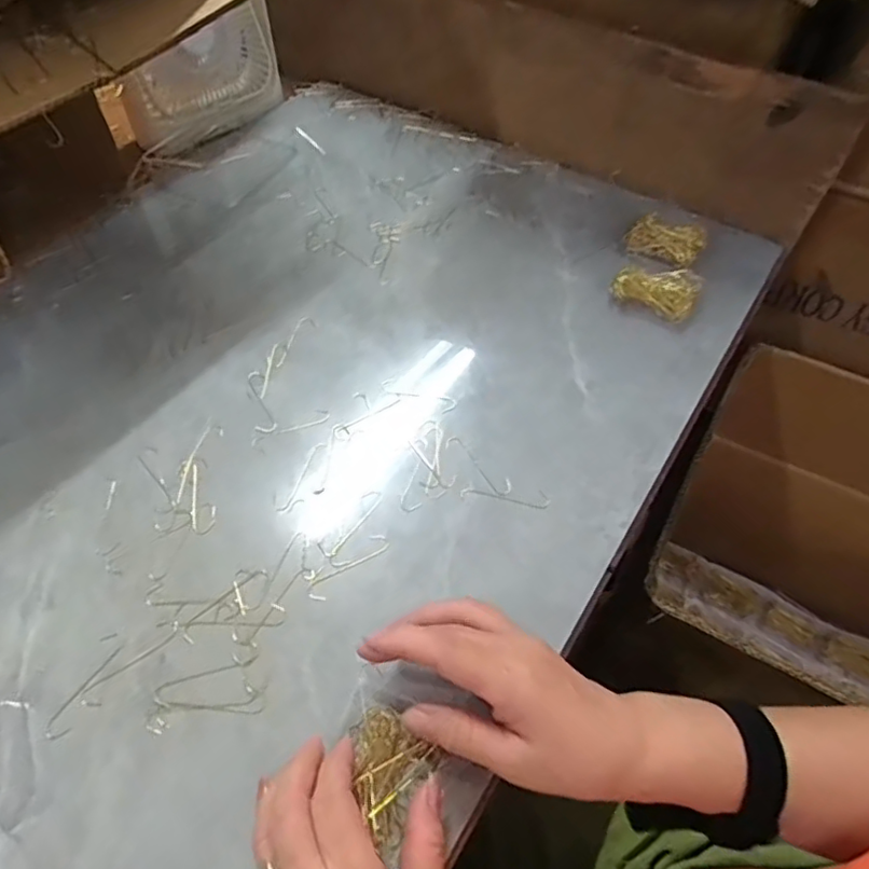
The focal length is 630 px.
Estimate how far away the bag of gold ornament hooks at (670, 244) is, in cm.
60.0
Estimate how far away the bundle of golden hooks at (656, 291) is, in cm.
57.4
